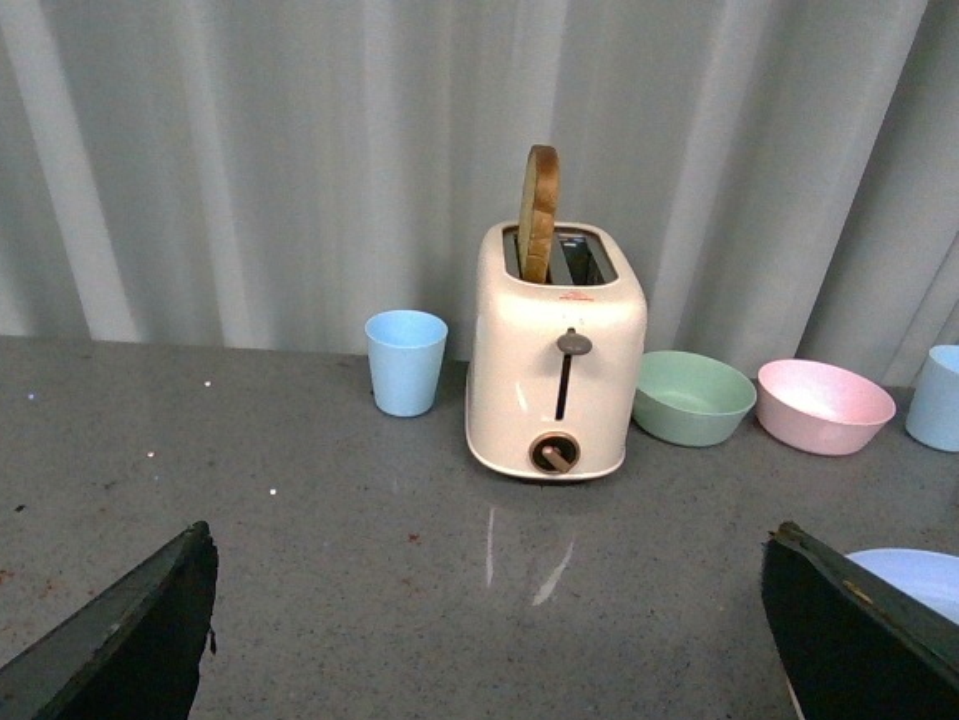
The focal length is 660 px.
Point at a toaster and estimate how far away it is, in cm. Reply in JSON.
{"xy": [558, 344], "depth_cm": 46.7}
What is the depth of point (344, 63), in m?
0.590
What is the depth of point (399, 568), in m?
0.476
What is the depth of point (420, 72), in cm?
60.2
